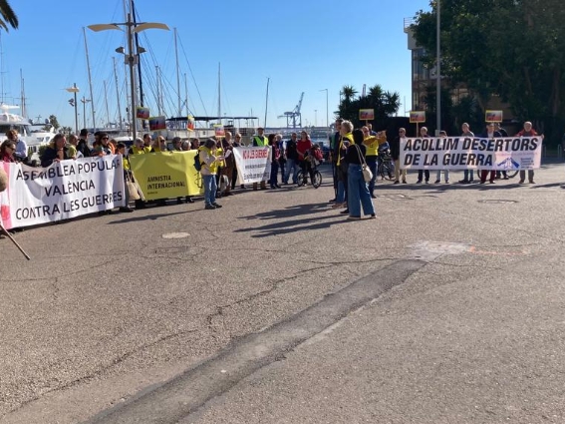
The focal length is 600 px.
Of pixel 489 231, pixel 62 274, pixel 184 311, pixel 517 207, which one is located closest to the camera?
pixel 184 311

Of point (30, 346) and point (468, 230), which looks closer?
point (30, 346)

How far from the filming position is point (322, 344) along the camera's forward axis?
520 centimetres

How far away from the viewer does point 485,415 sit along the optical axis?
12.8 ft

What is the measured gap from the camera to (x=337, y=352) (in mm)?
5000

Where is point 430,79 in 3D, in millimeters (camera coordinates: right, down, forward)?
(14962, -13376, 61571)

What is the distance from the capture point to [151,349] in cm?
521

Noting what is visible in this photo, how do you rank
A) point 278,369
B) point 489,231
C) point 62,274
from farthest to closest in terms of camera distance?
1. point 489,231
2. point 62,274
3. point 278,369

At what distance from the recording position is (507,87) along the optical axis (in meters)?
43.1

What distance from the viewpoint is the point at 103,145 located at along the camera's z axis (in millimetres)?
14936

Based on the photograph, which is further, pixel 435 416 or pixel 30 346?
pixel 30 346

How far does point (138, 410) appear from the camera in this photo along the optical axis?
4089 mm

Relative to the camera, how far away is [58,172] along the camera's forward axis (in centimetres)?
1284

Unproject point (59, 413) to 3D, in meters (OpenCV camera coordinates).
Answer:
(-1.53, 1.38, 4.08)

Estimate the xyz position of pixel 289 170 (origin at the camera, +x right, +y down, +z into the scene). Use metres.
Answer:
(0.23, -1.38, 19.91)

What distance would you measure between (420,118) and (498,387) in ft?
91.3

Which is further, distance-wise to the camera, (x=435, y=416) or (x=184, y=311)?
(x=184, y=311)

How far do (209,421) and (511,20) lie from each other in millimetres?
41555

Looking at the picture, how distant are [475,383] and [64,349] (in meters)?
3.42

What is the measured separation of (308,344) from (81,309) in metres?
2.68

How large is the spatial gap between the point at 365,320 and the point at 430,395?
5.49 feet

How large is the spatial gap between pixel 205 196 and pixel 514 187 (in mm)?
8958

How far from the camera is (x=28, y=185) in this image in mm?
12036
